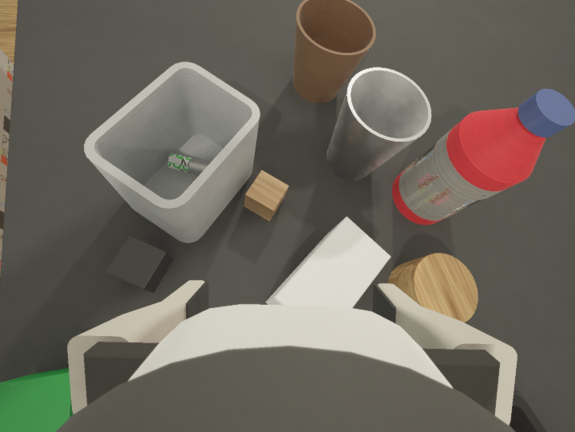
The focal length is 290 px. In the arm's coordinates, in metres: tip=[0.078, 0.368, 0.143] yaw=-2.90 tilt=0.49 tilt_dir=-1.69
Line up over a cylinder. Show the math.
Cylinder: pixel (438, 285)
Going straight down, the gripper lands at: (259, 311)
Offset right in the picture ~ 0.149 m
Offset up in the picture ~ 0.025 m
Picture right, in the arm's axes = (cos(yaw), sin(yaw)) = (cos(-2.90), sin(-2.90)) = (-0.971, -0.239)
Picture up, in the arm's axes = (-sin(yaw), cos(yaw)) = (0.239, -0.971)
Move = offset right * picture right + offset up * picture up = 0.149 * (-0.971, -0.239) + 0.025 * (0.239, -0.971) = (-0.139, -0.060) m
Target = tip + move = (0.078, 0.368) + (-0.139, -0.060) = (-0.061, 0.308) m
Length of the move = sqrt((-0.139)**2 + (-0.060)**2) = 0.151 m
Lined up before moving (within 0.02 m)? 0.151 >= 0.02, so no
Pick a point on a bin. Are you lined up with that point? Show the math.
Bin: pixel (184, 129)
Going straight down, the gripper lands at: (259, 311)
Offset right in the picture ~ -0.083 m
Offset up in the picture ~ 0.166 m
Picture right, in the arm's axes = (cos(yaw), sin(yaw)) = (cos(-2.90), sin(-2.90)) = (-0.971, -0.239)
Picture up, in the arm's axes = (-sin(yaw), cos(yaw)) = (0.239, -0.971)
Move = offset right * picture right + offset up * picture up = -0.083 * (-0.971, -0.239) + 0.166 * (0.239, -0.971) = (0.120, -0.141) m
Target = tip + move = (0.078, 0.368) + (0.120, -0.141) = (0.198, 0.227) m
Length of the move = sqrt(0.120**2 + (-0.141)**2) = 0.185 m
Lined up (within 0.02 m)? 0.185 >= 0.02, so no
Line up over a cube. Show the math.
Cube: pixel (36, 402)
Going straight down, the gripper lands at: (259, 311)
Offset right in the picture ~ -0.136 m
Offset up in the picture ~ -0.056 m
Picture right, in the arm's axes = (cos(yaw), sin(yaw)) = (cos(-2.90), sin(-2.90)) = (-0.971, -0.239)
Picture up, in the arm's axes = (-sin(yaw), cos(yaw)) = (0.239, -0.971)
Move = offset right * picture right + offset up * picture up = -0.136 * (-0.971, -0.239) + (-0.056) * (0.239, -0.971) = (0.119, 0.087) m
Target = tip + move = (0.078, 0.368) + (0.119, 0.087) = (0.197, 0.455) m
Length of the move = sqrt(0.119**2 + 0.087**2) = 0.147 m
Lined up before moving (within 0.02 m)? 0.147 >= 0.02, so no
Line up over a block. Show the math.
Block: pixel (334, 270)
Going straight down, the gripper lands at: (259, 311)
Offset right in the picture ~ 0.051 m
Offset up in the picture ~ 0.030 m
Picture right, in the arm's axes = (cos(yaw), sin(yaw)) = (cos(-2.90), sin(-2.90)) = (-0.971, -0.239)
Picture up, in the arm's axes = (-sin(yaw), cos(yaw)) = (0.239, -0.971)
Move = offset right * picture right + offset up * picture up = 0.051 * (-0.971, -0.239) + 0.030 * (0.239, -0.971) = (-0.042, -0.041) m
Target = tip + move = (0.078, 0.368) + (-0.042, -0.041) = (0.036, 0.327) m
Length of the move = sqrt((-0.042)**2 + (-0.041)**2) = 0.059 m
Lined up before moving (within 0.02 m)? 0.059 >= 0.02, so no
